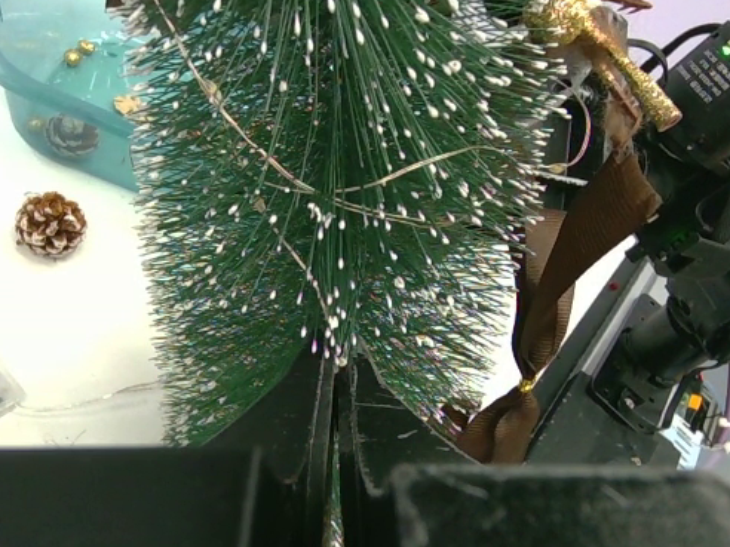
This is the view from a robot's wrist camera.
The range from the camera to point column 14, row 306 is 354 millimetres.
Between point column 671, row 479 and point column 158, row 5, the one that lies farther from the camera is point column 158, row 5.
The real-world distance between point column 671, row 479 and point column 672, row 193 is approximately 360 millimetres.
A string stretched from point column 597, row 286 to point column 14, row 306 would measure 570 millimetres.
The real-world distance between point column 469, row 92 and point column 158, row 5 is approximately 60 millimetres.
